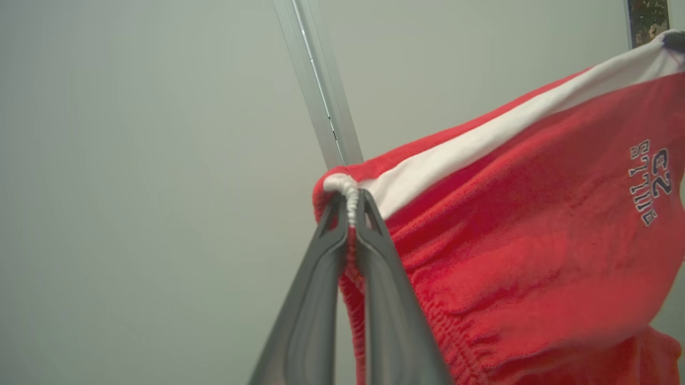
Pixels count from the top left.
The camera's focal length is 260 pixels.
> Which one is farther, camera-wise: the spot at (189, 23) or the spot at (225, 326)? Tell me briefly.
Looks like the spot at (225, 326).
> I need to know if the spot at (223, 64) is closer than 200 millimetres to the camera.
No
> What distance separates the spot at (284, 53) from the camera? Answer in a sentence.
It's 450 millimetres away.
